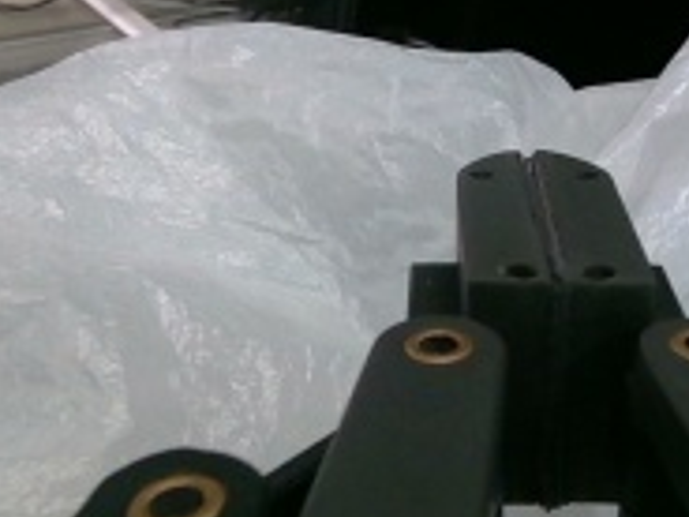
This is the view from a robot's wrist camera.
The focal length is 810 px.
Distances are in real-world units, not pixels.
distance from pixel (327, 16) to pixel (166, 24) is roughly 39.8 centimeters
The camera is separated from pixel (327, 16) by 181.4 centimeters.
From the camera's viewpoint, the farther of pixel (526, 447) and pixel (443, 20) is pixel (443, 20).
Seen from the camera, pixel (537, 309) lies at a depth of 8.5 centimeters.
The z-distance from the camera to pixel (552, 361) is 8.7 centimeters.
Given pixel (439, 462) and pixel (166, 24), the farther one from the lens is pixel (166, 24).
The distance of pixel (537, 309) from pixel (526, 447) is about 1.6 centimeters.
